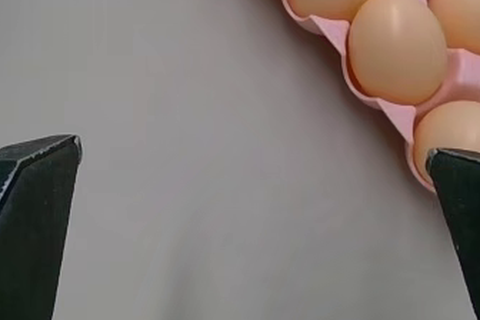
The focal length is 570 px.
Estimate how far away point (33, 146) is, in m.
0.091
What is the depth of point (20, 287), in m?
0.070
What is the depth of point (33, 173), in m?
0.078
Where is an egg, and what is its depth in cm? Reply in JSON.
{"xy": [397, 49], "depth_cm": 22.1}
